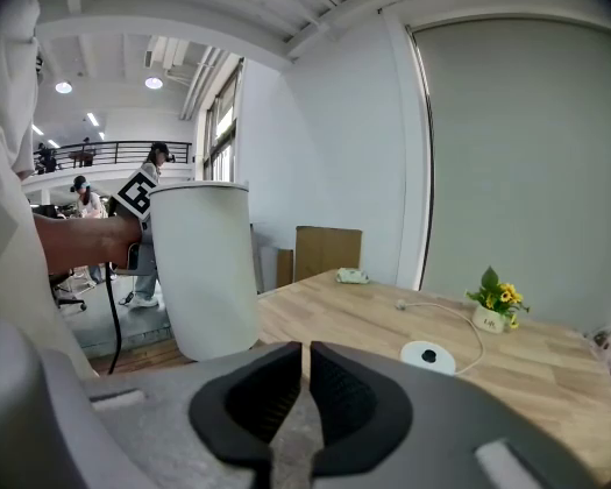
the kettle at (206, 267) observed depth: 176 millimeters.
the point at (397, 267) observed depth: 948 millimeters.
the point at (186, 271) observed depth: 171 millimeters.
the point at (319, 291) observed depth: 800 millimeters.
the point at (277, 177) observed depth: 1709 millimeters.
